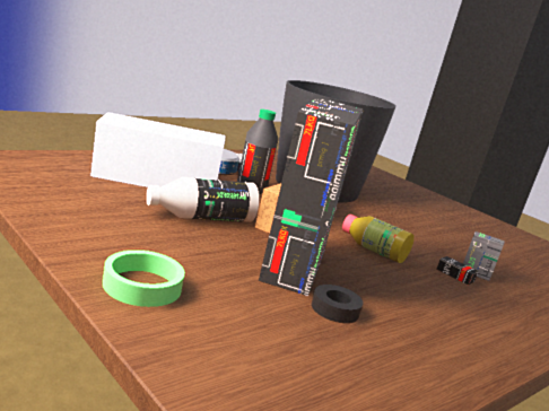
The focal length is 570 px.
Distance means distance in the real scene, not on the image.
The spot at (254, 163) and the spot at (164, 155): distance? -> 177 millimeters.
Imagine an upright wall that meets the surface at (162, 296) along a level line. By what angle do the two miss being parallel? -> 0 deg.
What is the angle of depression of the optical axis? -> 18 deg.
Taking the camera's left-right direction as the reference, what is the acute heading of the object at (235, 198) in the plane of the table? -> 22 deg.
